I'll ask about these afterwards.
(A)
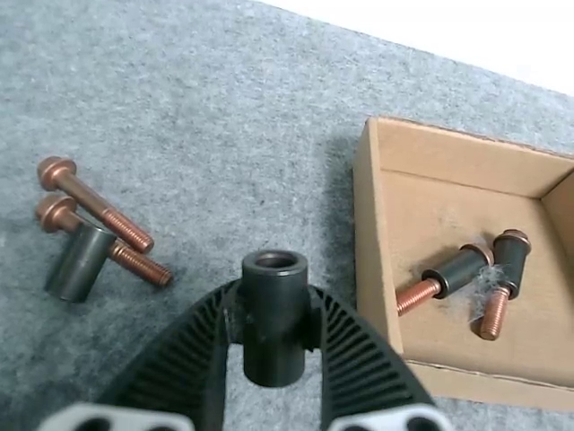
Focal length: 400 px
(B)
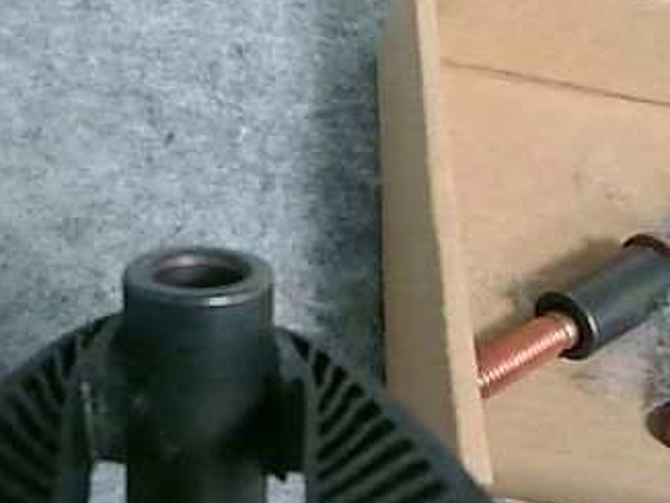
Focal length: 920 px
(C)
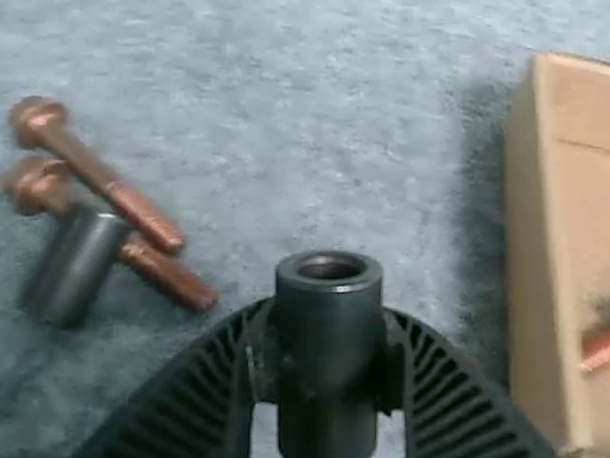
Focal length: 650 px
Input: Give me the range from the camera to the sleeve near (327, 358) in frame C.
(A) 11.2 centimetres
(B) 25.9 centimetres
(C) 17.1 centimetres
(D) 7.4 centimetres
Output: (A) 11.2 centimetres
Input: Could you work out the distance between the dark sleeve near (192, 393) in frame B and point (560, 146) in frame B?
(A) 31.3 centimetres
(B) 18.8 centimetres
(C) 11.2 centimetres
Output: (B) 18.8 centimetres
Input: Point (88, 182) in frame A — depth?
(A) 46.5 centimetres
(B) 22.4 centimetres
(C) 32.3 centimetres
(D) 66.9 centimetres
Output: (B) 22.4 centimetres
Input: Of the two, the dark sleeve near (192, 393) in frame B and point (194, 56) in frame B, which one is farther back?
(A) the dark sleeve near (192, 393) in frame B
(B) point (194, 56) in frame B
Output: (B) point (194, 56) in frame B
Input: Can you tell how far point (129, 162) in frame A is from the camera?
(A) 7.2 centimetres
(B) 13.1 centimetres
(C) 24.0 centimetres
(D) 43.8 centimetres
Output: (C) 24.0 centimetres
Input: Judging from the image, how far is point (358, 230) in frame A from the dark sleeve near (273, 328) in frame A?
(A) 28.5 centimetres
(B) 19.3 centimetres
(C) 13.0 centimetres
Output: (C) 13.0 centimetres
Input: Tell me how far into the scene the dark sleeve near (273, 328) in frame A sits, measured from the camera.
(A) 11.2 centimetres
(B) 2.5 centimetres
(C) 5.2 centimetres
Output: (A) 11.2 centimetres
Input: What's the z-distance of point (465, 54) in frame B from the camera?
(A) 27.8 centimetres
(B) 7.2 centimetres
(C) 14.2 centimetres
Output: (A) 27.8 centimetres
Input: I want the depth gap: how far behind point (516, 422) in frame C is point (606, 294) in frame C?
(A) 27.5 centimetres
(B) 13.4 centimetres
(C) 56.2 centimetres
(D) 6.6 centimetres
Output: (B) 13.4 centimetres
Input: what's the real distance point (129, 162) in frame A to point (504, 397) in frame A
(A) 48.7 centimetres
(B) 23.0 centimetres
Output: (B) 23.0 centimetres
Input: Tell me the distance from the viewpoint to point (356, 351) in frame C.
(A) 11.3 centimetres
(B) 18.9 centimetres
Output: (A) 11.3 centimetres
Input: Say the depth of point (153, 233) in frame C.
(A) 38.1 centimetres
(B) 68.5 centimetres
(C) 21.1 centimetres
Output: (C) 21.1 centimetres
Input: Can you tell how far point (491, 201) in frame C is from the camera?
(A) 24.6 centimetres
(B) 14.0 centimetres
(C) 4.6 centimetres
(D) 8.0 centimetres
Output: (A) 24.6 centimetres
